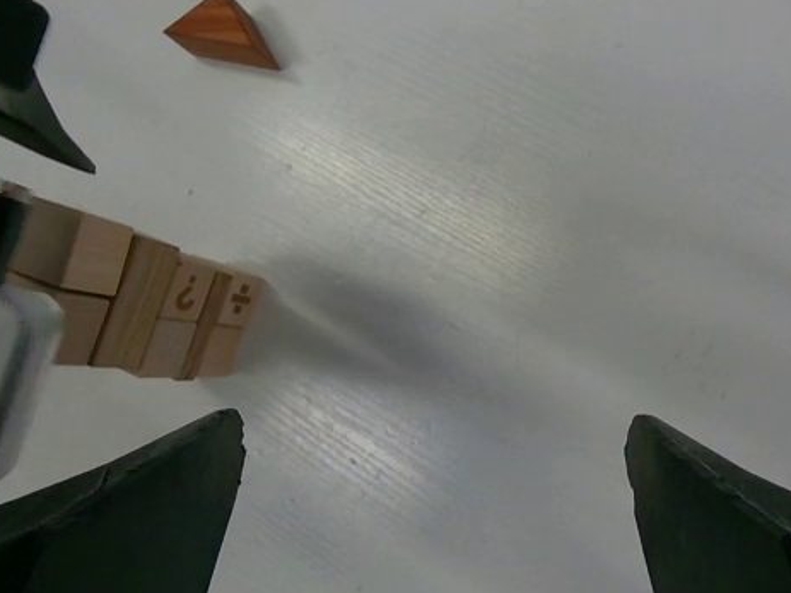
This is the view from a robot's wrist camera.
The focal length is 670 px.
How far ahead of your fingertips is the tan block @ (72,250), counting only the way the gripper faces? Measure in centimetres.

Around 10.4cm

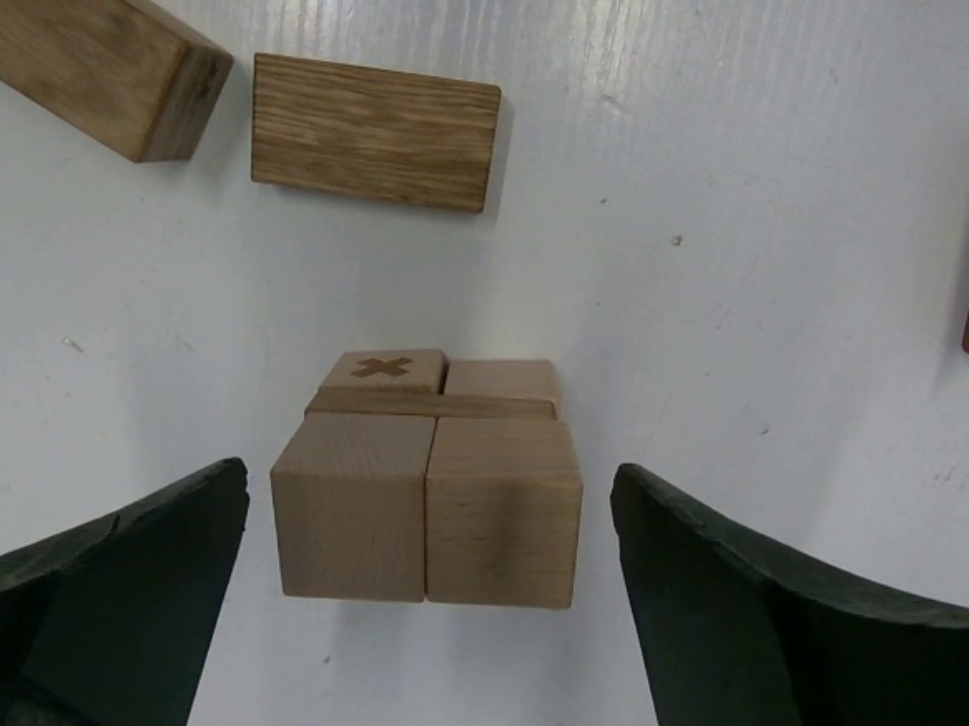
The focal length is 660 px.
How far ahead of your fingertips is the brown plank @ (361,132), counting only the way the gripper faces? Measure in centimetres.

Around 6.8cm

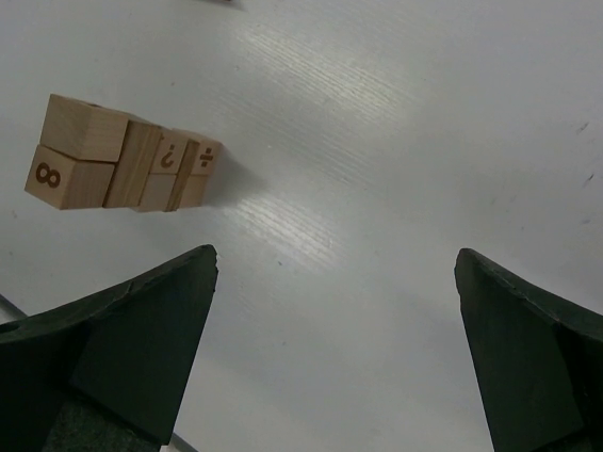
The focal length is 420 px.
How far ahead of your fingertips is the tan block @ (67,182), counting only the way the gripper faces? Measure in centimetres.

Around 7.6cm

